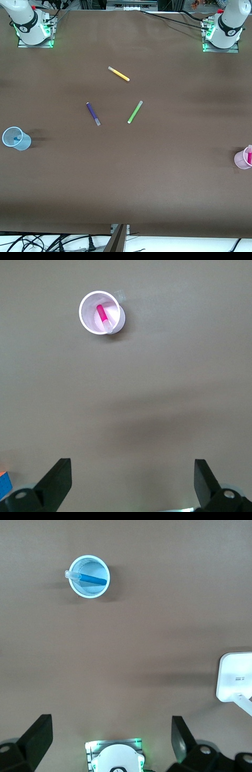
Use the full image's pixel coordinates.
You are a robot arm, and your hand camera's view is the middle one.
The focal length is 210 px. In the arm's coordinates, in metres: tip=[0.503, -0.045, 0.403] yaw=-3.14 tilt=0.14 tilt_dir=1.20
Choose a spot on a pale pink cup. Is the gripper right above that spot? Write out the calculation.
Pale pink cup: at (88, 315)
Where the gripper would land: (150, 375)
Gap right in the image: about -0.143 m
Gap up in the image: about 0.152 m
Image right, in the arm's axes = (cos(yaw), sin(yaw)) = (cos(-3.14), sin(-3.14)) = (-1.000, -0.002)
Image up, in the arm's axes = (-sin(yaw), cos(yaw)) = (0.002, -1.000)
Move = gap right * image right + gap up * image up = -0.143 * (-1.000, -0.002) + 0.152 * (0.002, -1.000) = (0.143, -0.152) m
New position = tip + move = (0.503, -0.045) + (0.143, -0.152) = (0.646, -0.197) m
Distance to move = sqrt(0.143^2 + (-0.152)^2) = 0.209 m
Lined up (within 0.02 m)? 0.209 >= 0.02, so no
